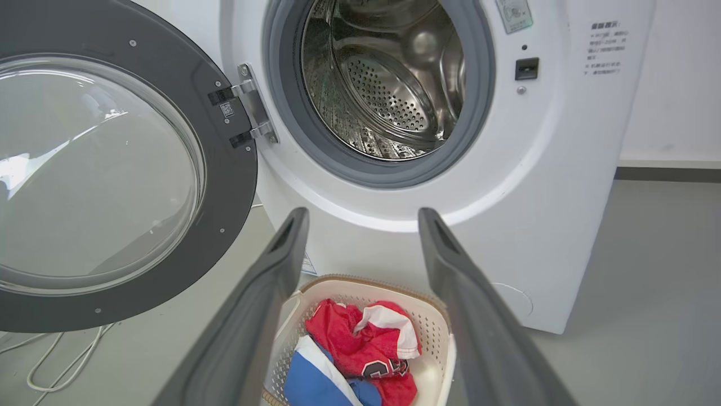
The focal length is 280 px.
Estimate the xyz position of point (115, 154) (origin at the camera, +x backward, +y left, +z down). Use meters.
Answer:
(-0.362, 0.325, -0.059)

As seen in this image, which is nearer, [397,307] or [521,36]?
[521,36]

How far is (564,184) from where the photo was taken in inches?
13.25

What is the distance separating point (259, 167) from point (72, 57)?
1.032 ft

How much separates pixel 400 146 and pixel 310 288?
449 mm

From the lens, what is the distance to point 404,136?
32.20 inches

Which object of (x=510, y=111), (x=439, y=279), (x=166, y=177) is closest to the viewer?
(x=439, y=279)

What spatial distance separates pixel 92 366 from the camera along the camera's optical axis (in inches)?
27.59

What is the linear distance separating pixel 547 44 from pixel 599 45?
0.046 m

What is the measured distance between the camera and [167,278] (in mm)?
457

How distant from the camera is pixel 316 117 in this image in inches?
20.93

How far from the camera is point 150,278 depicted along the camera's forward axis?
1.438ft

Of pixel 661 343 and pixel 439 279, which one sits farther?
pixel 661 343

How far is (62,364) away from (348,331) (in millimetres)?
872

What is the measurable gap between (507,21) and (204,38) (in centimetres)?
44.2

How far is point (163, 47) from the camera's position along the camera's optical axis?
0.376m

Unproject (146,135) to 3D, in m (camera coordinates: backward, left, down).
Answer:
(-0.380, 0.295, -0.089)

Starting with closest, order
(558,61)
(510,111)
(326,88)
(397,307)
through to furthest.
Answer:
1. (558,61)
2. (510,111)
3. (397,307)
4. (326,88)

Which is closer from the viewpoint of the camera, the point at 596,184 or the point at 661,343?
the point at 596,184

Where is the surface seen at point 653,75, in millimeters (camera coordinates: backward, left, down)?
(-666, -759, -316)

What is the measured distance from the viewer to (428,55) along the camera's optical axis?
0.690 meters

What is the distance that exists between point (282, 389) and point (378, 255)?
0.941ft

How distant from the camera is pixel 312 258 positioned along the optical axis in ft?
2.263
